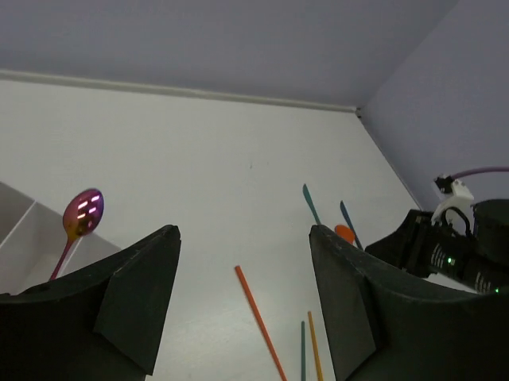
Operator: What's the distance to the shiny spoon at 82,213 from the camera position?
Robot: Roughly 12.5 inches.
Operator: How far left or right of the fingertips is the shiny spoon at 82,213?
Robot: 6.8 inches to the left, approximately.
